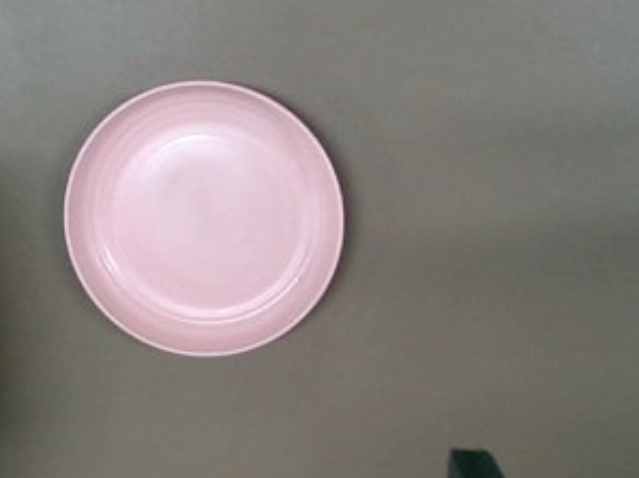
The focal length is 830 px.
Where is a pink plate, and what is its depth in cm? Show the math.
Pixel: (204, 217)
Opposite edges: (65, 219), (344, 219)
Span in the image = 344 - 65 = 279 px
Actual span ≈ 20.0 cm
Distance from the camera = focal length * actual span / span in the image = 830 * 20.0 / 279 = 59.5 cm
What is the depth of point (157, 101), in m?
0.591
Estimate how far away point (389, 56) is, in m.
0.583
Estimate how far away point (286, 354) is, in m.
0.619
